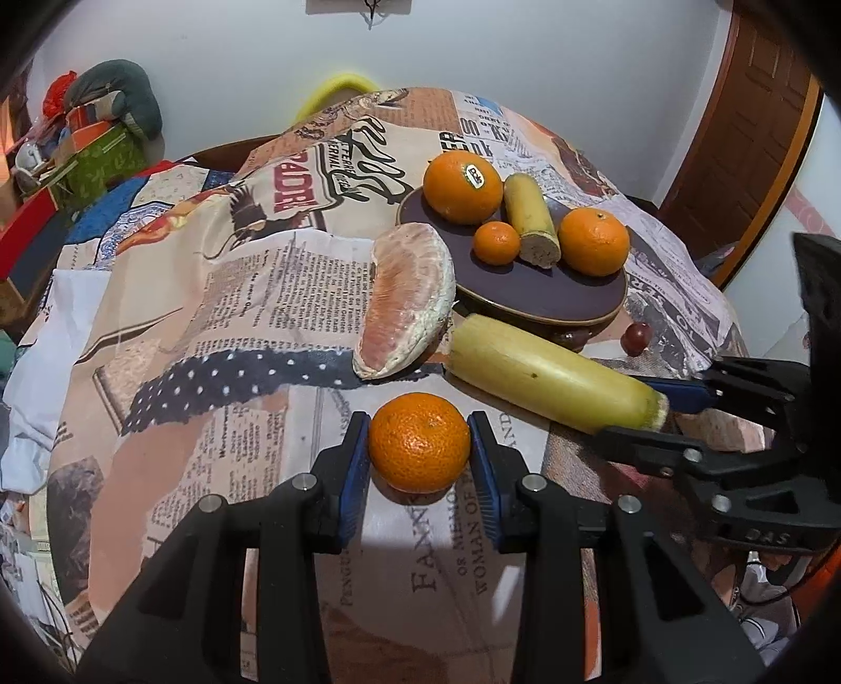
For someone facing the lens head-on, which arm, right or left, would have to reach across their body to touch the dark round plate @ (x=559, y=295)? Right.
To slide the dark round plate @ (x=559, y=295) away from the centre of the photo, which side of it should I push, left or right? Left.
